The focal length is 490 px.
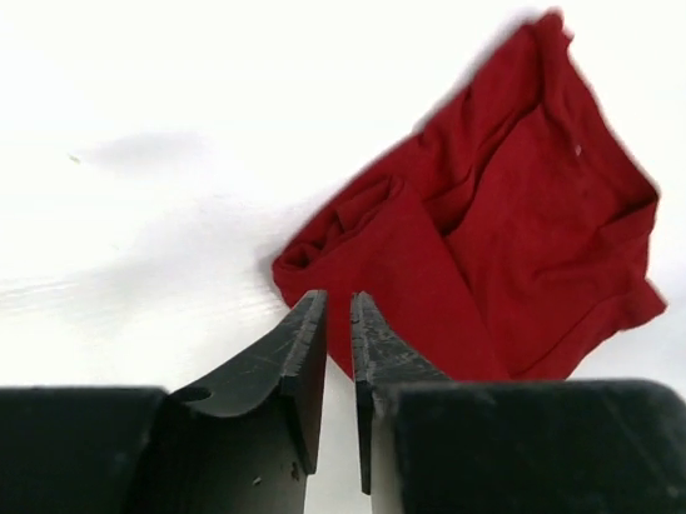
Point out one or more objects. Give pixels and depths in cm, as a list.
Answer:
- large dark red cloth t-shirt (493, 240): 32.2 cm

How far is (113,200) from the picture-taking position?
0.24m

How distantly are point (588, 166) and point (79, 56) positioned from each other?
0.33 m

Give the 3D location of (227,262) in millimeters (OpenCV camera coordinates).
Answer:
(-63, 3, 271)

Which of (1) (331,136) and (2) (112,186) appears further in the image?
(1) (331,136)

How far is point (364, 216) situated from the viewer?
27.7 cm

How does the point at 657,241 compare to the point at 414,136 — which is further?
the point at 657,241

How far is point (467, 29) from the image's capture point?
0.988 ft

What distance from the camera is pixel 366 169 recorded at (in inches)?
11.51

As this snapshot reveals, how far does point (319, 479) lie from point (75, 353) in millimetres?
169

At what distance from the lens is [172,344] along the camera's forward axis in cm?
26.8

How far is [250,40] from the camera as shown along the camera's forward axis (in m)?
0.25

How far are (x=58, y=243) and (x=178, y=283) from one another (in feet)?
0.19

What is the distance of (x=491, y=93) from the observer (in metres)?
0.30

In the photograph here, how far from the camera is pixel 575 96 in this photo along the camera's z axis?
1.087 feet

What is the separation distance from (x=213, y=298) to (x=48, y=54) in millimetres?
139

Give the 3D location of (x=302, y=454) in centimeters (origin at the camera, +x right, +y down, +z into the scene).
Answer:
(-0.9, 4.3, 10.6)

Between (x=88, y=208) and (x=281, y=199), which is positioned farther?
(x=281, y=199)
